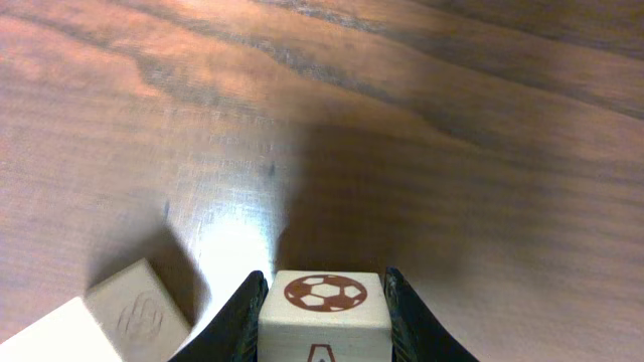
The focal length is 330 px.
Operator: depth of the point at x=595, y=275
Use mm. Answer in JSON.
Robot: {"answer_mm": 99}
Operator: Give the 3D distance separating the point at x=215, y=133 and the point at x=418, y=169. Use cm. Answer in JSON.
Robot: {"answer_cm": 6}
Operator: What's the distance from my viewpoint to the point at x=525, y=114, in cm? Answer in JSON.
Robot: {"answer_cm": 10}
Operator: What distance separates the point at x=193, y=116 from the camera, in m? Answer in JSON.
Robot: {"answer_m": 0.10}
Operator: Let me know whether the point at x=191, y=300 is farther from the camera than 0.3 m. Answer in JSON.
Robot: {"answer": false}
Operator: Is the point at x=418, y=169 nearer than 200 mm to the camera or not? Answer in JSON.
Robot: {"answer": true}
